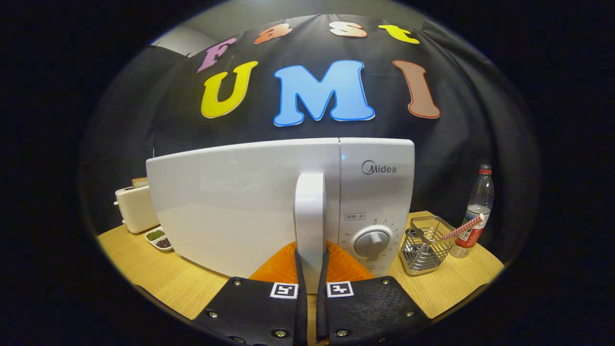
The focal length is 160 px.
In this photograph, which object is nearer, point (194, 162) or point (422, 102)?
point (194, 162)

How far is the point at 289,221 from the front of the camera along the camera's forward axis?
0.436 feet

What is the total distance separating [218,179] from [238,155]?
0.034m

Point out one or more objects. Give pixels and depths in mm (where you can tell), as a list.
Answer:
- wire rack (426,244)
- wooden table (158,278)
- timer dial (371,244)
- control panel (377,211): 128 mm
- microwave (283,202): 130 mm
- toaster (136,207)

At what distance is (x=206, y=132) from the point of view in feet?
1.725

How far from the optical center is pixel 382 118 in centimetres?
41.4

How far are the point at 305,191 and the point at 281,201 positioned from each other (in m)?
0.033

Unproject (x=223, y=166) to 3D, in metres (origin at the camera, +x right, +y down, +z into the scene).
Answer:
(-0.081, -0.013, 0.128)

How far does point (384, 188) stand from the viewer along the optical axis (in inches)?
4.87

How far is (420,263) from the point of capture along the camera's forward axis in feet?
0.615

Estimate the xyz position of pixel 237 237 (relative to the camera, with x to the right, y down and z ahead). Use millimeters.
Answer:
(-79, 70, 143)

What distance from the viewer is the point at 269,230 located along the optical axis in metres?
0.137

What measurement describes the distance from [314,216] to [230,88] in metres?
0.686

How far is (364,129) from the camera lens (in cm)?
43.1

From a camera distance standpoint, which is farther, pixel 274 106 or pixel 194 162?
pixel 274 106

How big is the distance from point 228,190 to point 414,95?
0.589 metres

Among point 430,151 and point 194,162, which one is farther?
point 430,151

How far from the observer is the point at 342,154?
12.0 cm
